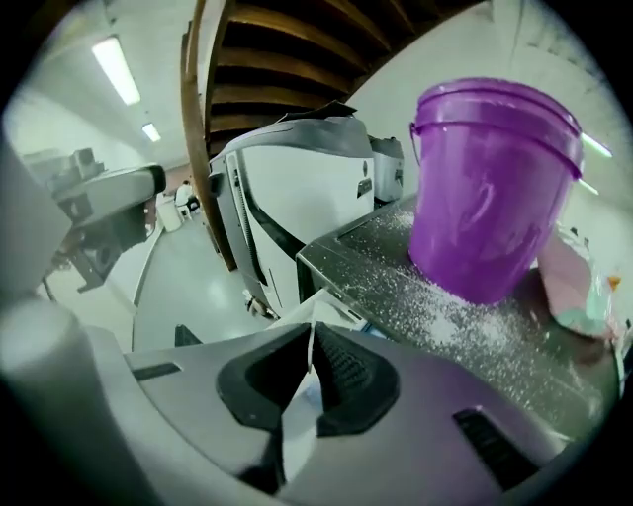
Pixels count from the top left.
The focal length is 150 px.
Query: What is the distance between the camera and the point at column 355, row 230?
Result: 229 mm
Query: How far back from the lens is the point at column 228, row 273?
Result: 1346 mm
Query: distance from camera to the point at column 327, row 198?
Result: 390 mm
